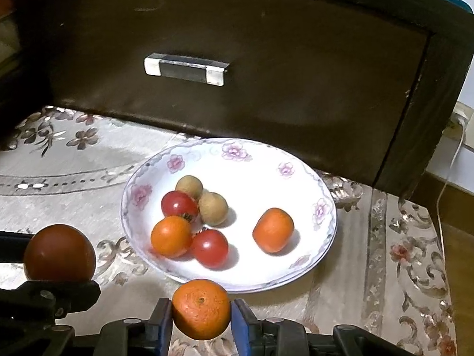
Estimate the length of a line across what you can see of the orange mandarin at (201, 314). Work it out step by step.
Actual size ≈ 2.6 cm
Edges: (201, 279), (201, 340)
Size in pixels = 340 − 279 = 61 px
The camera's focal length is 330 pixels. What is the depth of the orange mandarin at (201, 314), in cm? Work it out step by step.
Distance from the camera = focal length × actual size / size in pixels = 330 × 2.6 / 61 = 14.1 cm
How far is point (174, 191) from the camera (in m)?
0.273
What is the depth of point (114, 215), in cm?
29.7
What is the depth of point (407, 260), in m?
0.262
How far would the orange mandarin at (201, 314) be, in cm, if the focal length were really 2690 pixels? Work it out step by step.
Distance from the camera = focal length × actual size / size in pixels = 2690 × 2.6 / 61 = 114.7 cm
